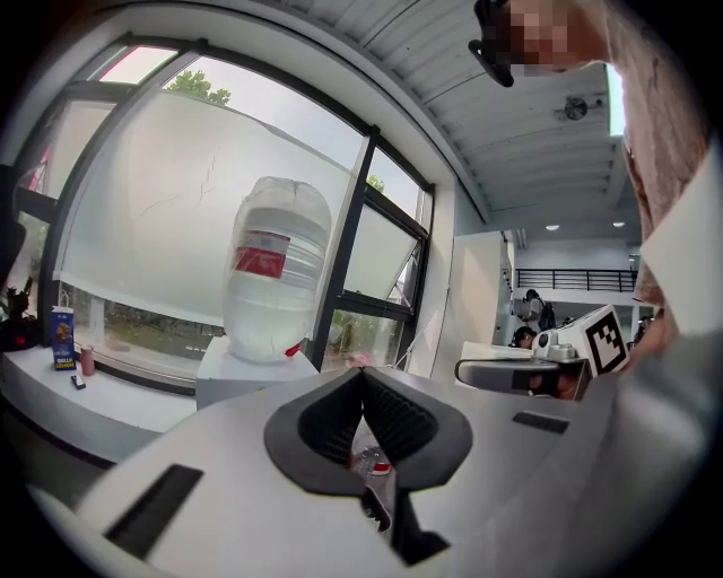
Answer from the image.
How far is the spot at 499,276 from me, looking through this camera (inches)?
Approx. 42.4 in
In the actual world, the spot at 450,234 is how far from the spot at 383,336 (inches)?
Approx. 46.2 in
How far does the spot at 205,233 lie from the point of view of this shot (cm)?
Approx. 64.8 cm
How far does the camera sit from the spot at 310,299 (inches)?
Approx. 17.5 in
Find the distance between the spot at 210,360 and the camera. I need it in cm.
Approx. 30.0 cm
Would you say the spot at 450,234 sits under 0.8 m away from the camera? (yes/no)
No
